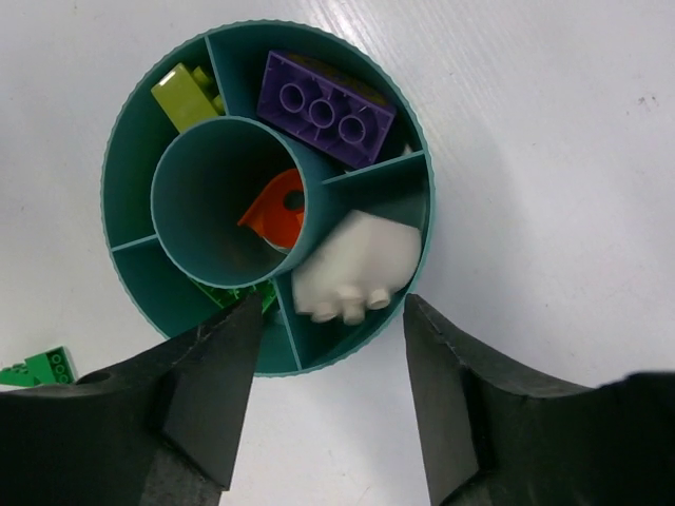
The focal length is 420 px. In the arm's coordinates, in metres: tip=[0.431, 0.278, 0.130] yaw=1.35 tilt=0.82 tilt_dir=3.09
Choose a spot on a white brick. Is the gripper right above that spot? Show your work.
White brick: at (353, 264)
Spot straight below the gripper: (331, 302)
Offset right in the image ≈ 0.011 m
Offset up in the image ≈ 0.015 m
Image right, in the arm's axes = (cos(yaw), sin(yaw)) = (cos(1.35), sin(1.35)) = (0.219, 0.976)
Image up, in the arm's axes = (-sin(yaw), cos(yaw)) = (-0.976, 0.219)
Move = offset right × image right + offset up × image up = 0.011 × (0.219, 0.976) + 0.015 × (-0.976, 0.219) = (-0.012, 0.014) m
Goal = tip + move = (0.431, 0.278) + (-0.012, 0.014) = (0.419, 0.292) m
Distance to move = √((-0.012)² + 0.014²) = 0.018 m
Lined up (within 0.02 m)? 0.018 < 0.02, so yes
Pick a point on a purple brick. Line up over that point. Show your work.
Purple brick: at (325, 111)
Spot straight below the gripper: (331, 302)
Offset right in the image ≈ -0.014 m
Offset up in the image ≈ 0.080 m
Image right, in the arm's axes = (cos(yaw), sin(yaw)) = (cos(1.35), sin(1.35)) = (0.219, 0.976)
Image up, in the arm's axes = (-sin(yaw), cos(yaw)) = (-0.976, 0.219)
Move = offset right × image right + offset up × image up = -0.014 × (0.219, 0.976) + 0.080 × (-0.976, 0.219) = (-0.081, 0.004) m
Goal = tip + move = (0.431, 0.278) + (-0.081, 0.004) = (0.350, 0.282) m
Distance to move = √((-0.081)² + 0.004²) = 0.081 m
Lined up already (within 0.02 m)? 0.081 ≥ 0.02, so no
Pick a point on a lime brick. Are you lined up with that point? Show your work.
Lime brick: at (188, 94)
Spot straight below the gripper: (331, 302)
Offset right in the image ≈ -0.068 m
Offset up in the image ≈ 0.083 m
Image right, in the arm's axes = (cos(yaw), sin(yaw)) = (cos(1.35), sin(1.35)) = (0.219, 0.976)
Image up, in the arm's axes = (-sin(yaw), cos(yaw)) = (-0.976, 0.219)
Move = offset right × image right + offset up × image up = -0.068 × (0.219, 0.976) + 0.083 × (-0.976, 0.219) = (-0.096, -0.048) m
Goal = tip + move = (0.431, 0.278) + (-0.096, -0.048) = (0.335, 0.230) m
Distance to move = √((-0.096)² + (-0.048)²) = 0.107 m
Lined up (within 0.02 m)? 0.107 ≥ 0.02, so no
